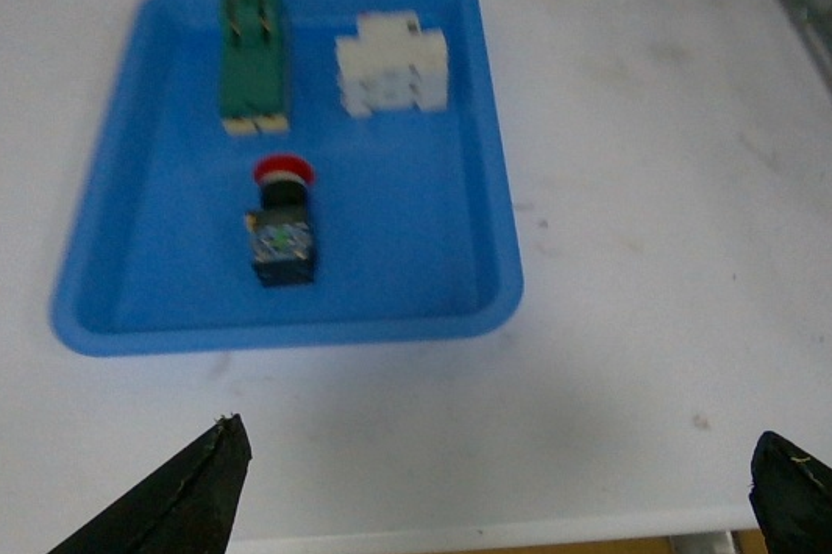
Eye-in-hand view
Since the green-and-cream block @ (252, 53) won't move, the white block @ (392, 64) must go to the left in the image to meet it.
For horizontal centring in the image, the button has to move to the right.
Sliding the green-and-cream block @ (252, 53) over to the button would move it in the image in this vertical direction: down.
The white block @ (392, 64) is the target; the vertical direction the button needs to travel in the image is up.
